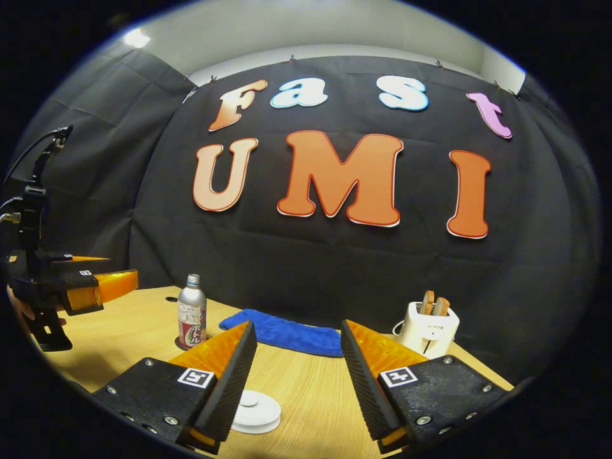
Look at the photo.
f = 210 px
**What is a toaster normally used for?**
It is used to brown slices of bread with heat.

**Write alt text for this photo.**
Gripper jaws over a wooden table, with colourful letters reading "Fast UMI" on a black backdrop.

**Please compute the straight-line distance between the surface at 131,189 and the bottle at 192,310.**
897mm

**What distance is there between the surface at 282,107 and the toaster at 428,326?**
921mm

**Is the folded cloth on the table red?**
No, it's blue.

